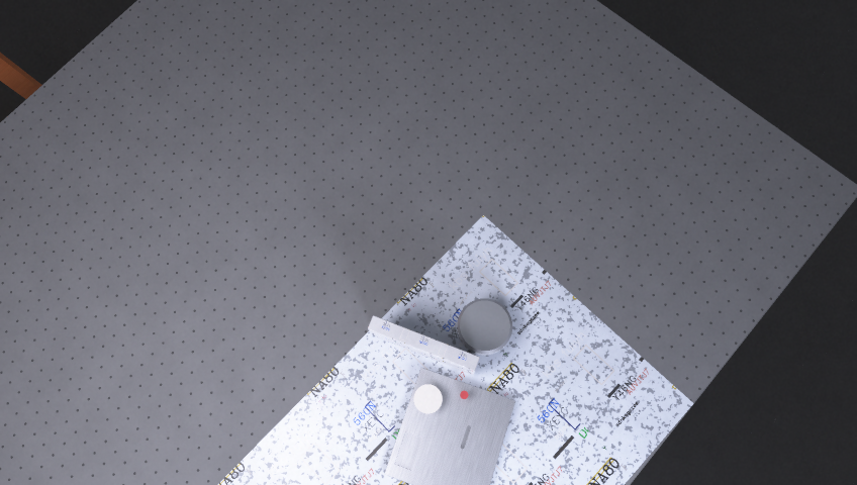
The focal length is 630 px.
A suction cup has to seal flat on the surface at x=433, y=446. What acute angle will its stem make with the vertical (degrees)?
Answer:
approx. 0 degrees
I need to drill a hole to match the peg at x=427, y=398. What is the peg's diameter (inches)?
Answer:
approx. 1.7 inches
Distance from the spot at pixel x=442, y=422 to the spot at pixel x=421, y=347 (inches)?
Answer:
approx. 5.7 inches
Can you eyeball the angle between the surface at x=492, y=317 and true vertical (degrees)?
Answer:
approx. 90 degrees
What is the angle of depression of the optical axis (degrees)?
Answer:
approx. 75 degrees
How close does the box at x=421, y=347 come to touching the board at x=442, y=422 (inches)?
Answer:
approx. 0.6 inches
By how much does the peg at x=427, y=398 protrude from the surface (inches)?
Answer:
approx. 0.6 inches
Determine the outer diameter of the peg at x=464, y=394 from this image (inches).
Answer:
approx. 0.5 inches
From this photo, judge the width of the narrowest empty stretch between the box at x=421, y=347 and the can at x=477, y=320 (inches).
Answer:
approx. 0.4 inches
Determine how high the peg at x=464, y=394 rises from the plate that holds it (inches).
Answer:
approx. 0.6 inches
